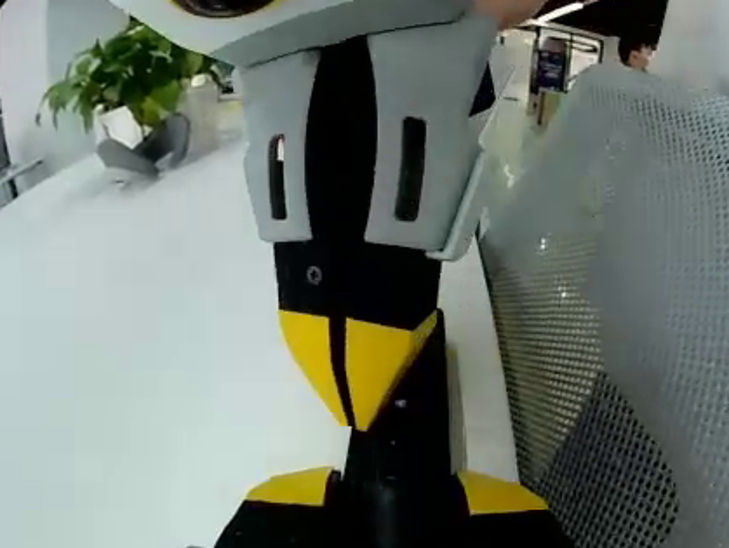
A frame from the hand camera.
So how far away from us is point [148, 514] in this picture in centimetres? Answer in JSON.
Answer:
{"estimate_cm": 10.5}
What is the direct line distance between the potted plant seen at [138, 68] and the slim black remote control seen at [399, 453] in centimetres? Answer in JSON.
Answer:
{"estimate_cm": 64.7}
How far does the camera sit from the potted plant seen at [138, 68] in centimetres? Answer in JSON.
Answer:
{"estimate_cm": 44.9}
Depth estimate for the slim black remote control seen at [399, 453], please. In centimetres, please. Answer in JSON.
Answer:
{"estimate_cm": 11.3}
